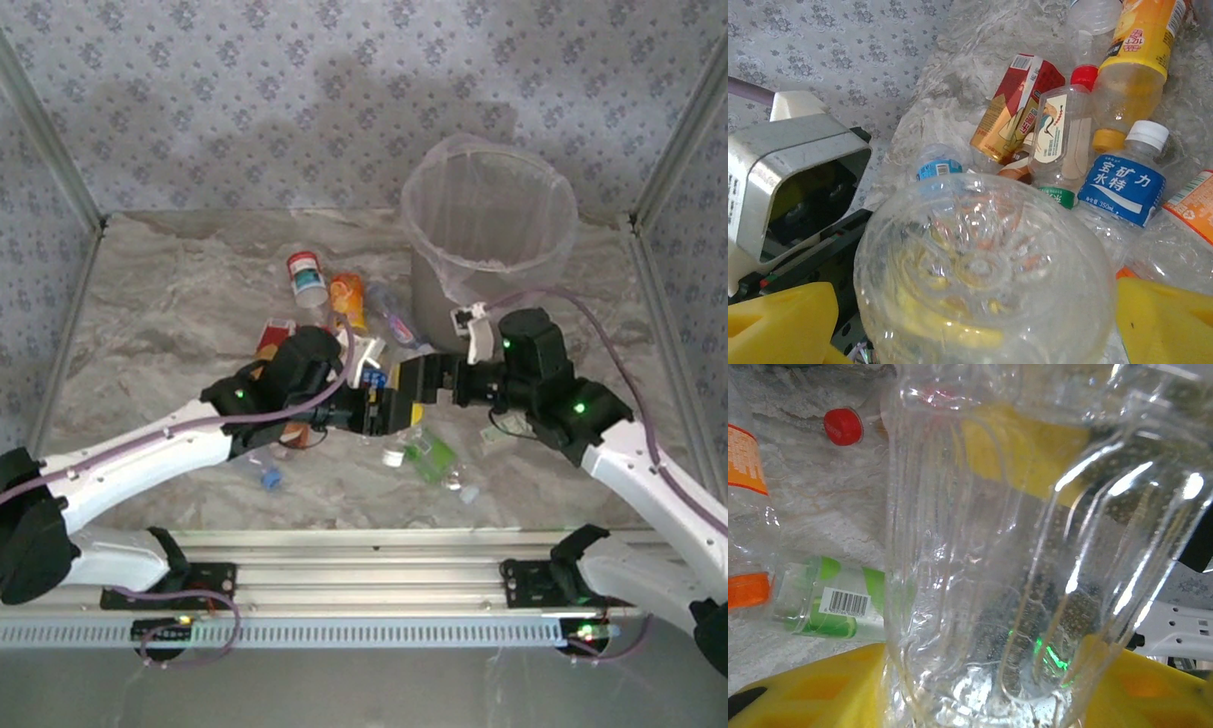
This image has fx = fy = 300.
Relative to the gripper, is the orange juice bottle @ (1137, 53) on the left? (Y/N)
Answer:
N.
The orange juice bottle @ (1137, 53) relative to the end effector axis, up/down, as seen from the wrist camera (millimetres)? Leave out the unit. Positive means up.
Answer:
64
